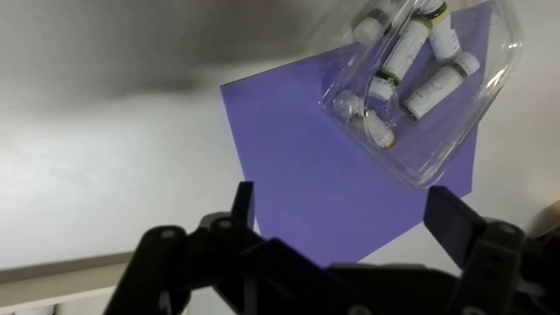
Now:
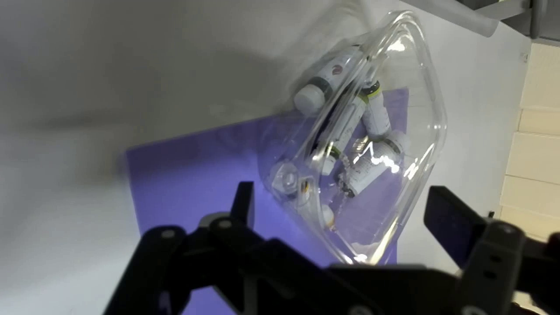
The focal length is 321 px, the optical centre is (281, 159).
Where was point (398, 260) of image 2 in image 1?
[474, 184]
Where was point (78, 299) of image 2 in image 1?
[200, 189]
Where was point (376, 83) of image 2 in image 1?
[442, 5]
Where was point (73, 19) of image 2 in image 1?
out of view
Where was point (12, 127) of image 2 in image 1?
[152, 76]
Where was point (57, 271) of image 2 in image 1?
[186, 170]
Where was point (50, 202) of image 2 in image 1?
[177, 125]
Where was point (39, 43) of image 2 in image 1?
[160, 16]
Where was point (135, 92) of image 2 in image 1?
[222, 43]
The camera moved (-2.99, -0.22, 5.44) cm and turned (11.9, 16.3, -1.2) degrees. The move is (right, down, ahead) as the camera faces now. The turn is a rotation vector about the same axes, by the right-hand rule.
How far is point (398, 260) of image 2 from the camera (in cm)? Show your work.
Same point in image 1: (474, 184)
Lens distortion: small
Without the rotation = (474, 184) rotated by (-11.9, -16.3, 1.2) degrees = (369, 249)
Parallax in x = 369 − 398 = -29 px
Pixels from centre = 369 − 281 = 88 px
Depth = (focal length × move right − pixels from centre × move ahead) / parallax = (321 × (-2.99) − 88 × 5.44) / (-29) = (-959.79 − 478.72) / (-29) = -1438.51 / (-29) = 49.6 cm
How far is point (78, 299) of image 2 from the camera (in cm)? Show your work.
Same point in image 1: (200, 189)
Lens distortion: small
Without the rotation = (200, 189) rotated by (-11.9, -16.3, 1.2) degrees = (84, 265)
Parallax in y = 265 − 299 = -34 px
Pixels from centre = 265 − 159 = 106 px
Depth = (focal length × move down − pixels from centre × move ahead) / parallax = (321 × (-0.22) − 106 × 5.44) / (-34) = (-70.62 − 576.64) / (-34) = -647.26 / (-34) = 19.0 cm
